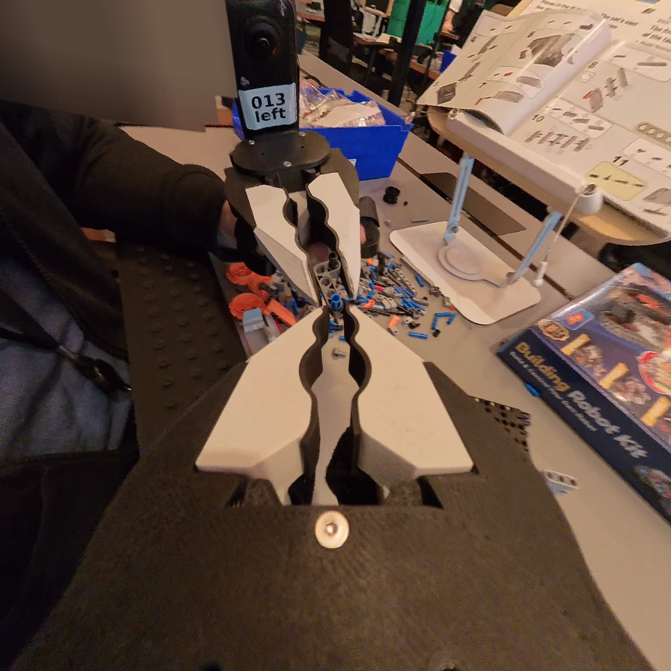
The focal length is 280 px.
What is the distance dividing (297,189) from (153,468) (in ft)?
0.680

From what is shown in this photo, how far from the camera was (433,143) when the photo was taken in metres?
2.409

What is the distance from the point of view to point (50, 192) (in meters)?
0.258

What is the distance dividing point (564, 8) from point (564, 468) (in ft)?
1.661

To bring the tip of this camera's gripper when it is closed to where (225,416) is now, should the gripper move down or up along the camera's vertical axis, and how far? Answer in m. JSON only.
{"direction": "down", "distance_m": 0.036}

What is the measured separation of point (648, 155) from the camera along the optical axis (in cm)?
25.2

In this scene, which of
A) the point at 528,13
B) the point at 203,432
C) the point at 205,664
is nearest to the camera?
the point at 205,664

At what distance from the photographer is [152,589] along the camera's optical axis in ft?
0.139

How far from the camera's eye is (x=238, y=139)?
626 mm

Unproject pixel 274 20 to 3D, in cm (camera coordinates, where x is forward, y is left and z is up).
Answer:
(15.6, 3.4, 17.5)

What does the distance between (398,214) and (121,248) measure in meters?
0.446

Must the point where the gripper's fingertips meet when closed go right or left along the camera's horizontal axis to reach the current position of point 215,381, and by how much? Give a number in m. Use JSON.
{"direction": "left", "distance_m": 0.110}

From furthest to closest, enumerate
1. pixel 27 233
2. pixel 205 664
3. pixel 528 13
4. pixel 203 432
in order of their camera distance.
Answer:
pixel 528 13 > pixel 27 233 > pixel 203 432 > pixel 205 664

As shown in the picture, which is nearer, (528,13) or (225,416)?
(225,416)

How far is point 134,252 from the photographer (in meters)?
0.338

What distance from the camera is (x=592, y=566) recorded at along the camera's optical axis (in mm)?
232

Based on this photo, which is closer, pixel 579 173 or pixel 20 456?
pixel 20 456

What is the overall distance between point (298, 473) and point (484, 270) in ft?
1.570

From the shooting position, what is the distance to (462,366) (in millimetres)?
338

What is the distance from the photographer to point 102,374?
9.52 inches

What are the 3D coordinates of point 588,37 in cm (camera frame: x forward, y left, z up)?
(28.5, -25.6, 30.2)

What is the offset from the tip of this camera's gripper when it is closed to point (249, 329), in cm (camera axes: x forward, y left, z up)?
(15.9, 9.6, -0.8)

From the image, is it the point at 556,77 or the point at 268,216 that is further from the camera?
the point at 556,77

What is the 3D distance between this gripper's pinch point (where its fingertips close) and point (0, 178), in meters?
0.280

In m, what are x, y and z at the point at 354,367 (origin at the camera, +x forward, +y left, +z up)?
(0.109, -0.007, -0.012)

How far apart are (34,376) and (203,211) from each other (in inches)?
8.24

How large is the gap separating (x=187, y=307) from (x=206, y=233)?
0.088m
